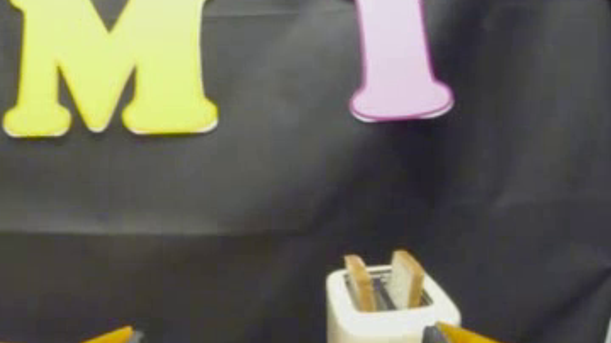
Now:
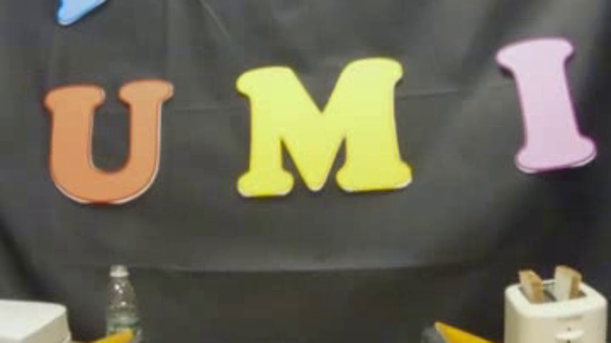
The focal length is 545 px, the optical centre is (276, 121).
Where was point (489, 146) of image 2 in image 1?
[317, 85]
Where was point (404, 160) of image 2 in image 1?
[209, 97]
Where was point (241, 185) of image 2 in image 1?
[8, 123]
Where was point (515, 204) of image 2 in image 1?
[346, 160]
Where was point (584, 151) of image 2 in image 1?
[437, 100]
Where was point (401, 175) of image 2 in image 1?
[204, 116]
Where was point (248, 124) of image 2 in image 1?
[20, 46]
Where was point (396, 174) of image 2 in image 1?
[198, 114]
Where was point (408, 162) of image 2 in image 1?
[213, 99]
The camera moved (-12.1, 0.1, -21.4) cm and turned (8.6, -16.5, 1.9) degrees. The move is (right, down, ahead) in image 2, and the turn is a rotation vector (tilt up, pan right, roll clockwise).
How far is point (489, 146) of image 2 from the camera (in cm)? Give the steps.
Match in image 1: (317, 85)
Lens distortion: too large to triangulate
Depth by eye ≈ 103.5 cm
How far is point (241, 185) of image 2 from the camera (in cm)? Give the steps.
Match in image 1: (8, 123)
Lens distortion: too large to triangulate
Depth by eye ≈ 112.5 cm
